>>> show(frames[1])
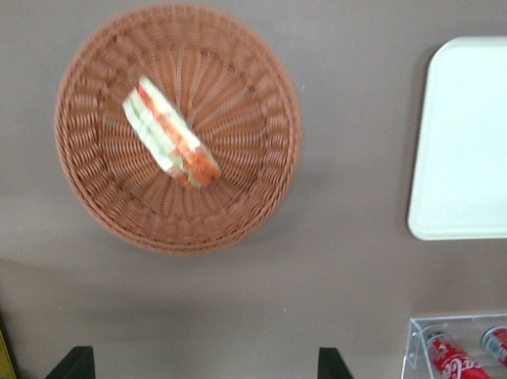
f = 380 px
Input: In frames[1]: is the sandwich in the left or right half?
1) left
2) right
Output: 1
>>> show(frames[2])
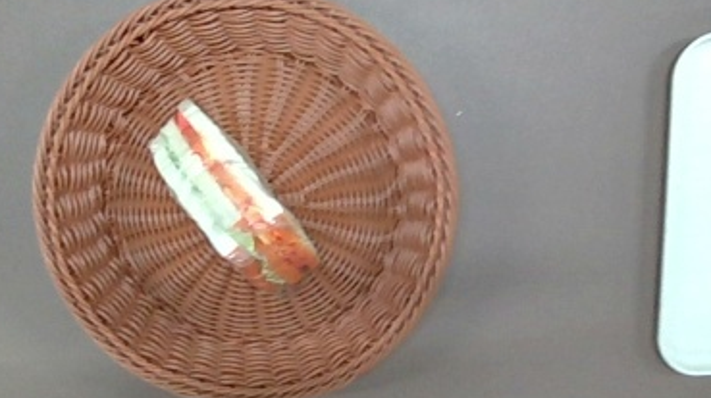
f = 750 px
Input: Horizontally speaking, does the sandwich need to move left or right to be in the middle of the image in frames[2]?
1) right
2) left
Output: 1
